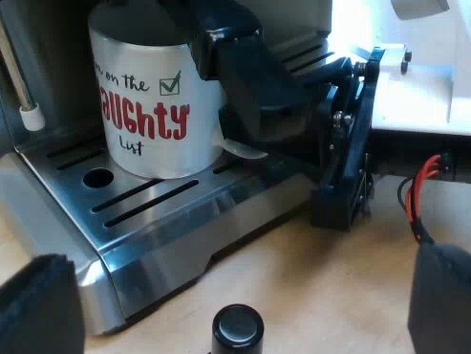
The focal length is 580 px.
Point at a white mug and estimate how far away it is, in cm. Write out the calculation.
Location: (160, 110)
Edges: (94, 10), (199, 172)
Size in pixels = sqrt((199 - 94)**2 + (172 - 10)**2) = 193 px
Physical size ~ 11.4 cm
Depth = focal length * physical size / size in pixels = 580 * 11.4 / 193 = 34.3 cm
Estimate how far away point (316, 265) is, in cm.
38.7
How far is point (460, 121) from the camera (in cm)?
30.1
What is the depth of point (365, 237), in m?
0.41
